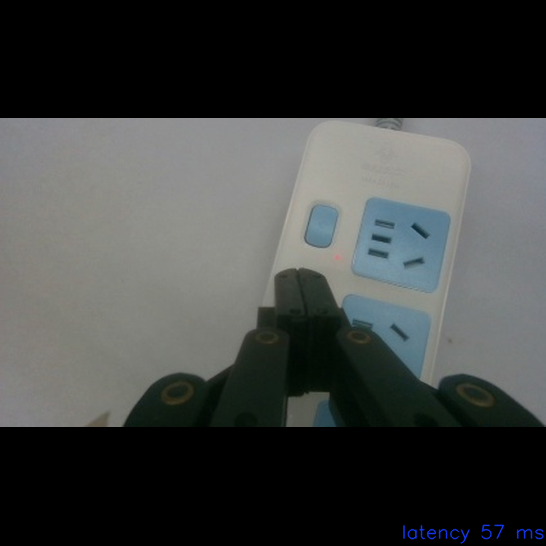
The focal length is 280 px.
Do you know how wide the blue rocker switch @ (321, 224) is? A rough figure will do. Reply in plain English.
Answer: In reality, the blue rocker switch @ (321, 224) is 12 mm wide.
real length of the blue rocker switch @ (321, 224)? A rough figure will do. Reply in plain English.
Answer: In the real world, the longest dimension of the blue rocker switch @ (321, 224) is about 18 mm.
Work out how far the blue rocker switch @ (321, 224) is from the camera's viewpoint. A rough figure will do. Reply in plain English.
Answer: The distance from the camera to the blue rocker switch @ (321, 224) is 120 mm.
